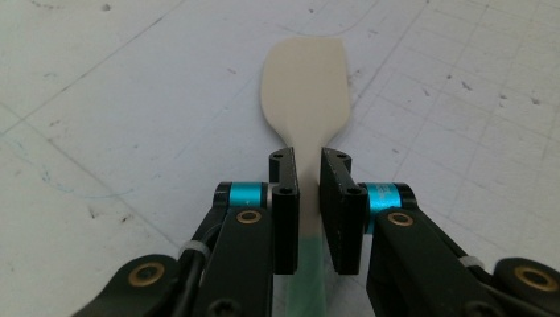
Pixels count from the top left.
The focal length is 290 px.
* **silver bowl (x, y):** Can't see any silver bowl.
* **spatula in view:** Yes.
